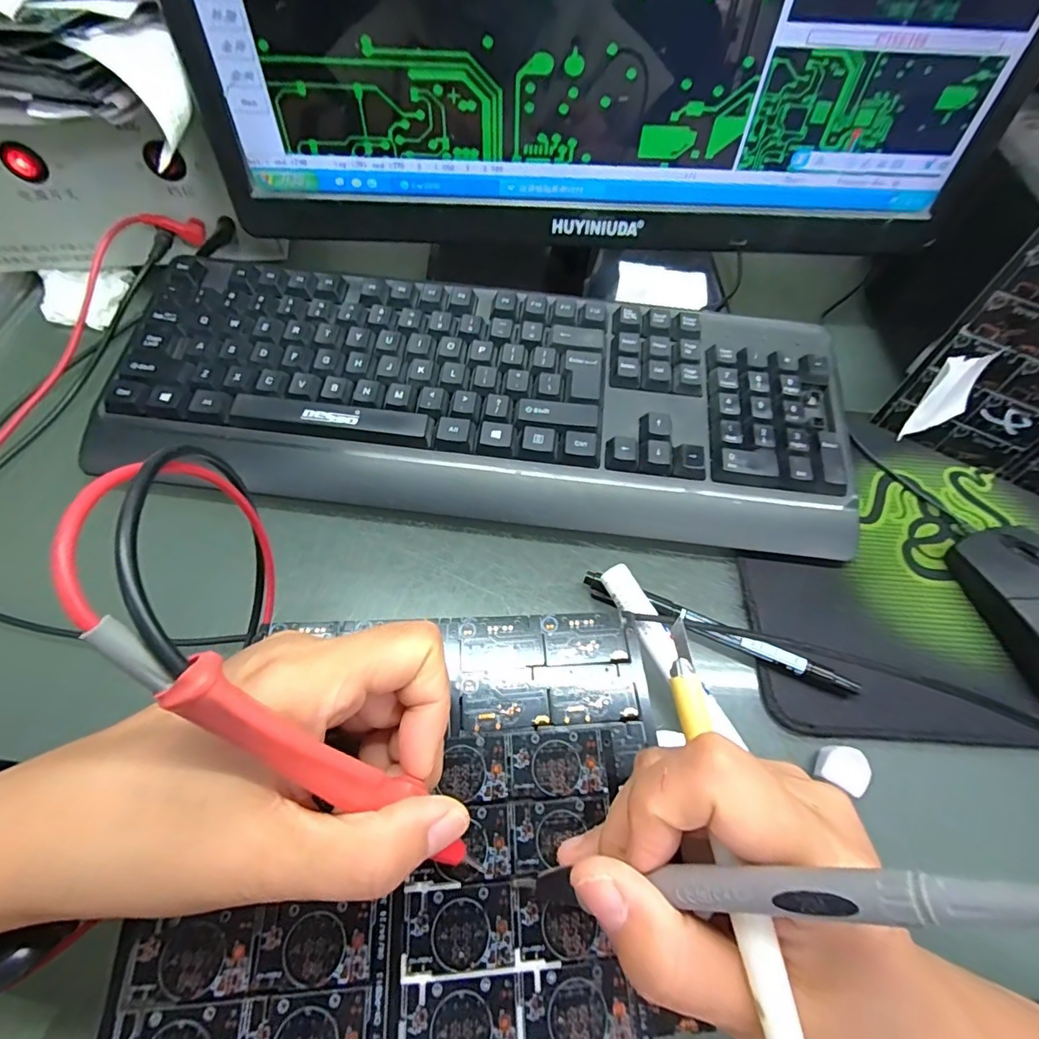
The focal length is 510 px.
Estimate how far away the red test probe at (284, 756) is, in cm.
14.2
